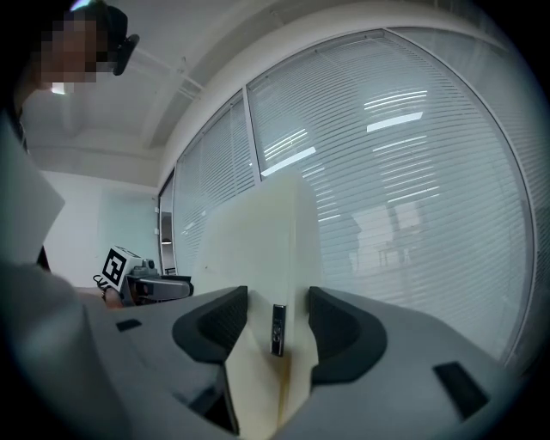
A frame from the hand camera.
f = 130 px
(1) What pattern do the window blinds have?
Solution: Striped
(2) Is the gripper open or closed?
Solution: Mostly closed, holding something
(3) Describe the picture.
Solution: A gripper with black-tipped jaws holds a pale, flat-sided object in a room with large glass panels and blinds, while a person with a blurred face stands at the upper left.
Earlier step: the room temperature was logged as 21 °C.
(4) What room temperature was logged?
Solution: The room temperature was logged as 21 °C.
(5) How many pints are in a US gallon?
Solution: There are 8 pints in a US gallon.
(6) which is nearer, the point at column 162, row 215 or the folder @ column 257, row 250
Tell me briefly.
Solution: The folder @ column 257, row 250 is closest.
